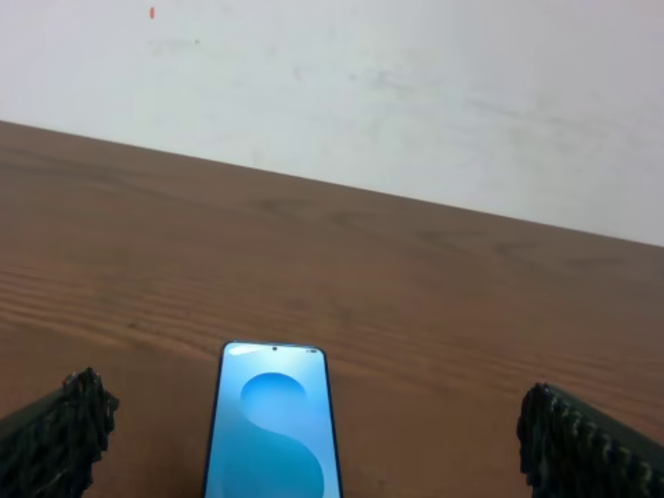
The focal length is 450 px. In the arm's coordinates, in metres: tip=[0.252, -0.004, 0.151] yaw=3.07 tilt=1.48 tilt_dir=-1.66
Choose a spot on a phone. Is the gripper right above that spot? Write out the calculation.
Phone: pixel (271, 429)
Spot straight below the gripper: below the picture
Offset right in the picture ≈ 0.005 m
Offset up in the picture ≈ 0.110 m
Picture right, in the arm's axes = (cos(yaw), sin(yaw)) = (cos(3.07), sin(3.07)) = (-0.997, 0.072)
Picture up, in the arm's axes = (-sin(yaw), cos(yaw)) = (-0.072, -0.997)
Move = offset right × picture right + offset up × picture up = 0.005 × (-0.997, 0.072) + 0.110 × (-0.072, -0.997) = (-0.013, -0.109) m
Target = tip + move = (0.252, -0.004) + (-0.013, -0.109) = (0.239, -0.113) m
Length of the move = √((-0.013)² + (-0.109)²) = 0.110 m
Lined up (within 0.02 m)? 0.110 ≥ 0.02, so no
